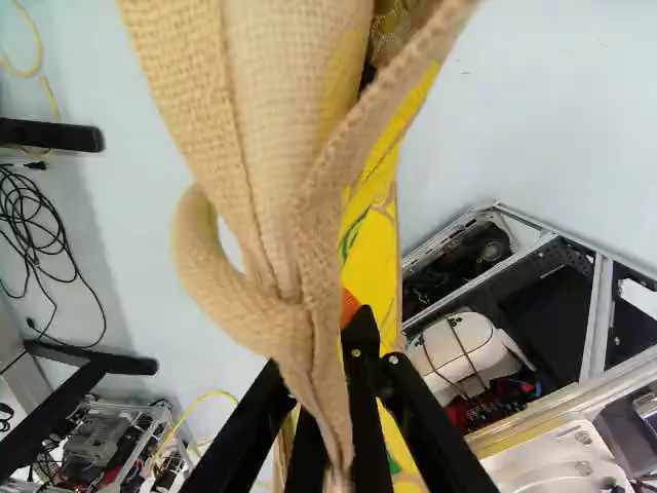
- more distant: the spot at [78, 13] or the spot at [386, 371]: spot at [78, 13]
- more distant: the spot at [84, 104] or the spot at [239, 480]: spot at [84, 104]
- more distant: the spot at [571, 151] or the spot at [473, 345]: spot at [571, 151]
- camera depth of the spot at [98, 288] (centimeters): 89.4
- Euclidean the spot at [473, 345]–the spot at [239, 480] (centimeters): 37.9
